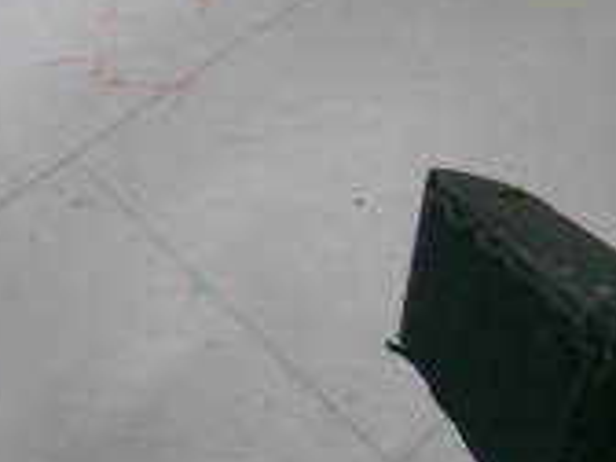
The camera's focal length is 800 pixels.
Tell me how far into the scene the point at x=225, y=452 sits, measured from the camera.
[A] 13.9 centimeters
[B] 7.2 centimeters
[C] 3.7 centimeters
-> A
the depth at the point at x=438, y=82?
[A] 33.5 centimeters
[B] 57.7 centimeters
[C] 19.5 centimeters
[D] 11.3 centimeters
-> C
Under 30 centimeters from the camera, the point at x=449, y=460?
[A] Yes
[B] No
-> A
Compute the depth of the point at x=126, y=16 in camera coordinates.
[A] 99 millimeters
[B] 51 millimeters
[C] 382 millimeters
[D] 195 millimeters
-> D
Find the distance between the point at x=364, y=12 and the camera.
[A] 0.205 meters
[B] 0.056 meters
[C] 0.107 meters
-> A
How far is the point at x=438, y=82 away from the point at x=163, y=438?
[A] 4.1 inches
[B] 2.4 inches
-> A
